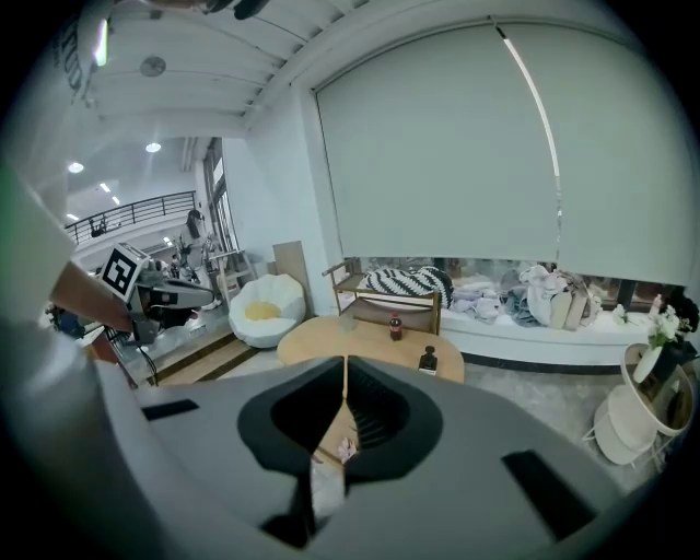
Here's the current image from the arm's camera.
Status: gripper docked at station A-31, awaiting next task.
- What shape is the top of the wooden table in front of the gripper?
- The tabletop is a rounded oval.
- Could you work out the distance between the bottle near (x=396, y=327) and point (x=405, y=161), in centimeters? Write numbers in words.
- one hundred twelve centimetres
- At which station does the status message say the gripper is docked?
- The gripper is docked at station A-31.
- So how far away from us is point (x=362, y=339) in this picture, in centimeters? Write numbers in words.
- ninety centimetres
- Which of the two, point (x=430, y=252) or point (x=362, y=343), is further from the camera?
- point (x=430, y=252)
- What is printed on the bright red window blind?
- The blind is pale grey-green, and plain.
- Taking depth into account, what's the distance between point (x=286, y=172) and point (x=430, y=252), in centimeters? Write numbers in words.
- one hundred fifty-seven centimetres
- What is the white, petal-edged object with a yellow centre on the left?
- It is a flower-shaped soft seat.
